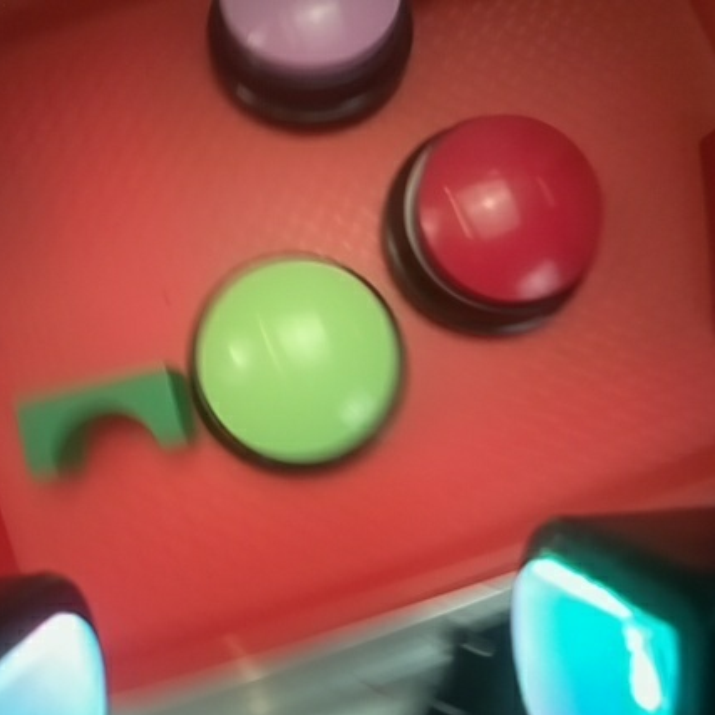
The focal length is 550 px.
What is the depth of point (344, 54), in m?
0.206
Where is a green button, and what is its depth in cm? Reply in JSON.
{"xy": [297, 344], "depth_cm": 19.8}
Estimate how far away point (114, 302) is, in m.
0.232
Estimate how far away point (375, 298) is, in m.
0.202
